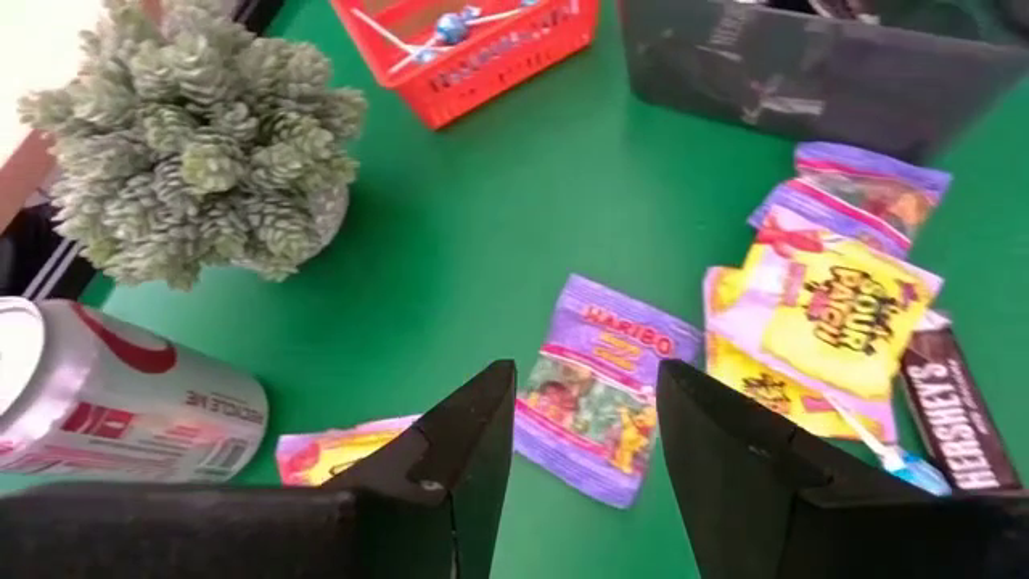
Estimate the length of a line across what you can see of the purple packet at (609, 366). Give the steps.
Physical size: about 9.5 cm
Endpoints: (562, 477), (637, 301)
Apparent size = sqrt((637 - 562)^2 + (477 - 301)^2) = 191 px
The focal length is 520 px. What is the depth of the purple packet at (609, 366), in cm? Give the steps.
Distance from the camera = focal length * physical size / apparent size = 520 * 9.5 / 191 = 25.9 cm
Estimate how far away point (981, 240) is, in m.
0.25
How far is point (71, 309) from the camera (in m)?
0.20
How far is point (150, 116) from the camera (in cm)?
21.3
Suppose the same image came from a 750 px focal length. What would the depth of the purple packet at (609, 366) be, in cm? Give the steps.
Distance from the camera = focal length * physical size / apparent size = 750 * 9.5 / 191 = 37.3 cm
